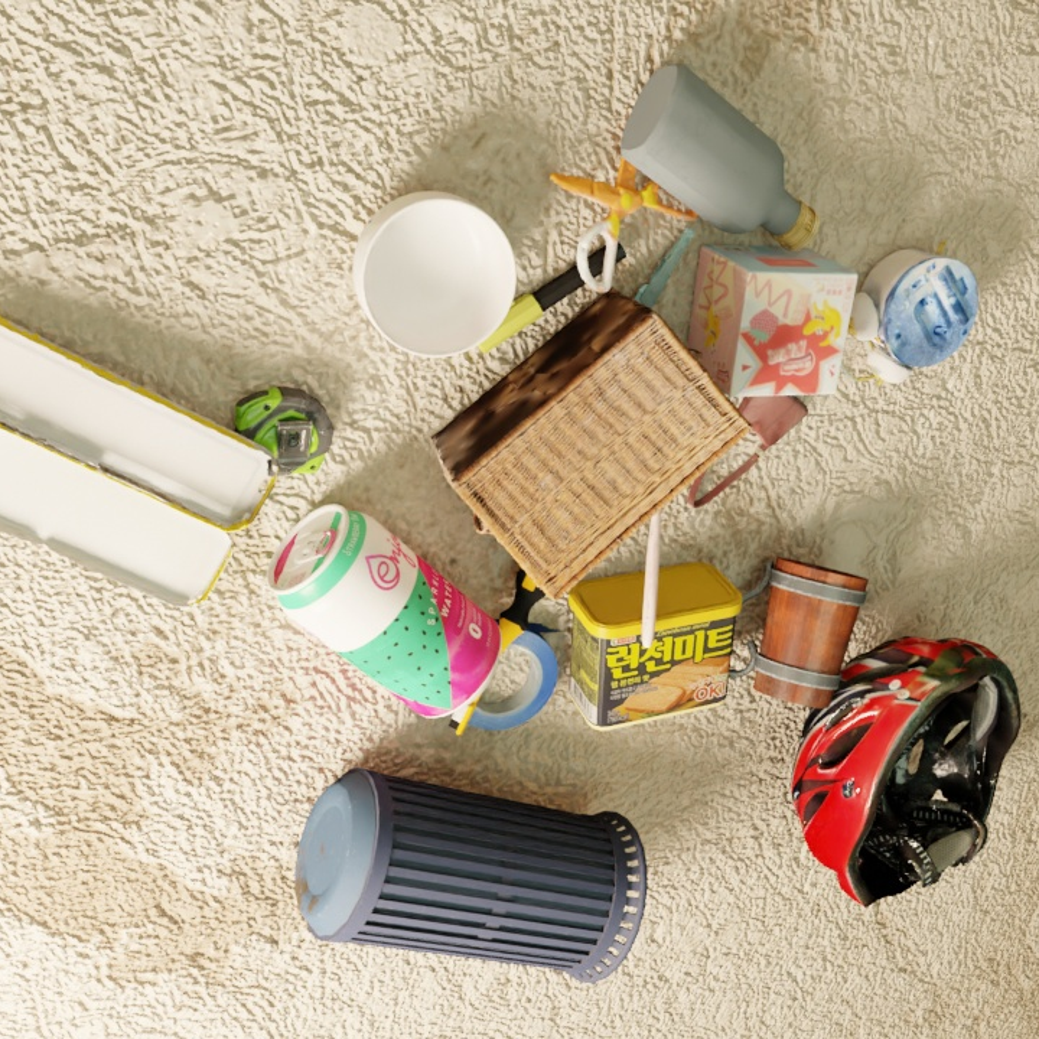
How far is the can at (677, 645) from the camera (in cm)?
106.6
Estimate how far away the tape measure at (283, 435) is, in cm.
87.9
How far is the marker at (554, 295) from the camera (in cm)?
92.7
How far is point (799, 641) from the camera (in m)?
1.070
